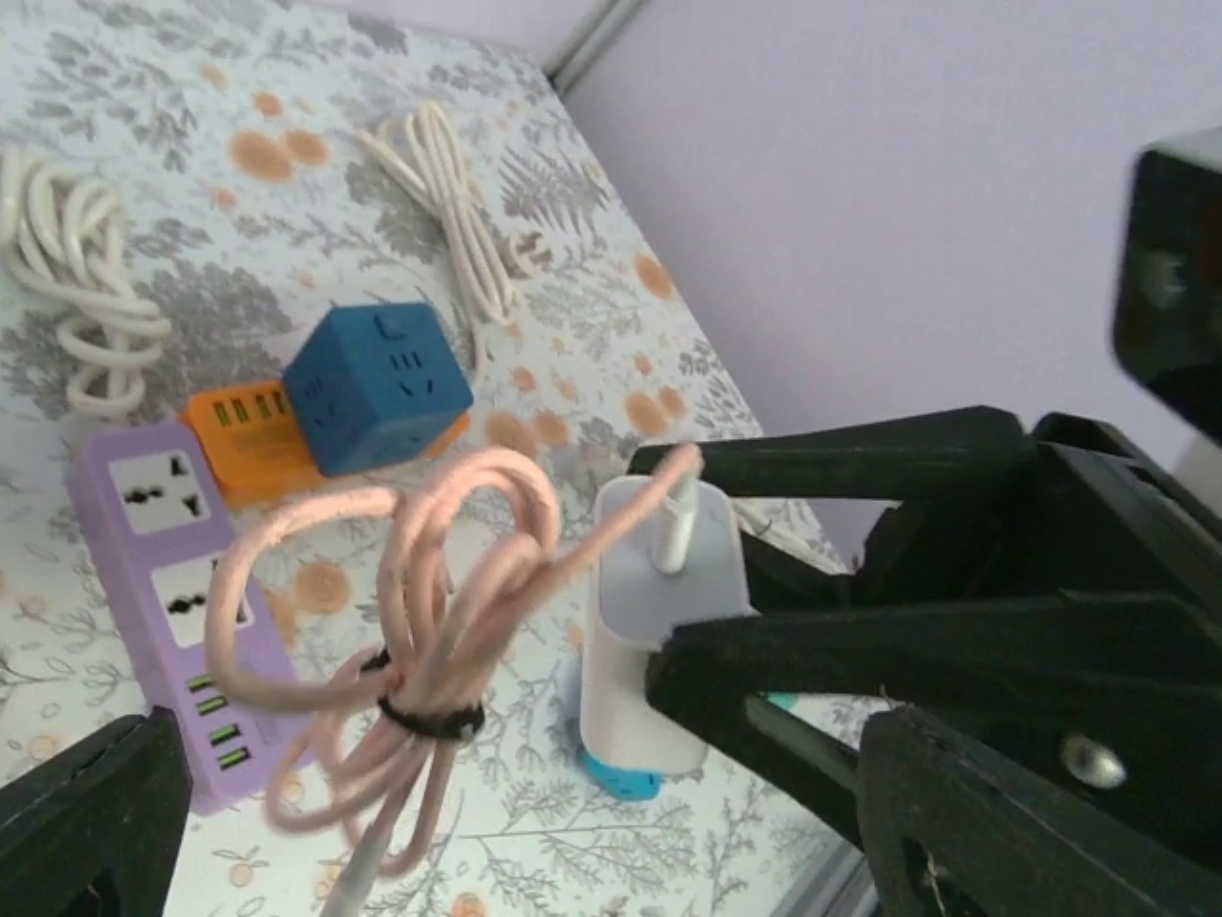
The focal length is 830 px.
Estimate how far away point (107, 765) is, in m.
0.08
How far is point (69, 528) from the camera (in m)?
0.35
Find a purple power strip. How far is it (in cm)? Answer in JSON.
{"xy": [147, 505], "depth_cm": 34.0}
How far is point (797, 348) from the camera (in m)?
0.75
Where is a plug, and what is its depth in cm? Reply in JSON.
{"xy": [665, 577], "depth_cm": 14.9}
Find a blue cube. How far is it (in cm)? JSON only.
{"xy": [373, 381], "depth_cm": 36.2}
